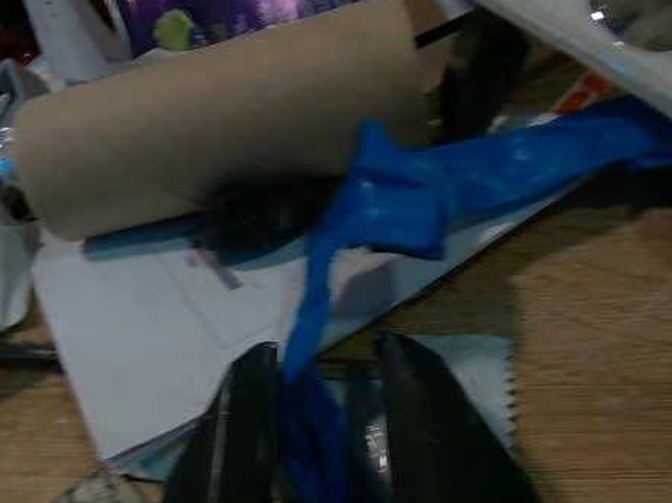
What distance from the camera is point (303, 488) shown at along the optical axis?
0.101m

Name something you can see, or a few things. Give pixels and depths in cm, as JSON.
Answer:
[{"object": "cardboard tube", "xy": [232, 116], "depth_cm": 13.1}]

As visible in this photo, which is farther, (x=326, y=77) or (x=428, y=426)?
(x=326, y=77)

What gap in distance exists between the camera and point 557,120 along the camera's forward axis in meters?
0.138

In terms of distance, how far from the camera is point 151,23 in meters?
0.187

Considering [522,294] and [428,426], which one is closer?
[428,426]

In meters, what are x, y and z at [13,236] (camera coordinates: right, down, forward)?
(-0.080, -0.004, 0.148)

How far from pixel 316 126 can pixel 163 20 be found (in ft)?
0.274

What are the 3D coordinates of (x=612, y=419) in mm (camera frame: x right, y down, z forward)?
(48, 29, 112)

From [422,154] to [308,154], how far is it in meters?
0.025

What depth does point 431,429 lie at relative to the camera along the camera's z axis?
0.262 feet

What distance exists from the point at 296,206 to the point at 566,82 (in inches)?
2.88

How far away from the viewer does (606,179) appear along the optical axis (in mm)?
145

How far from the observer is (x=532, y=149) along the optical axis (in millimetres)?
132

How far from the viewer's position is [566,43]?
0.444ft

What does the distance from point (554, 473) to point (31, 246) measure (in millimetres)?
127

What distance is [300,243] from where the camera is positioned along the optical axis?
0.139 meters
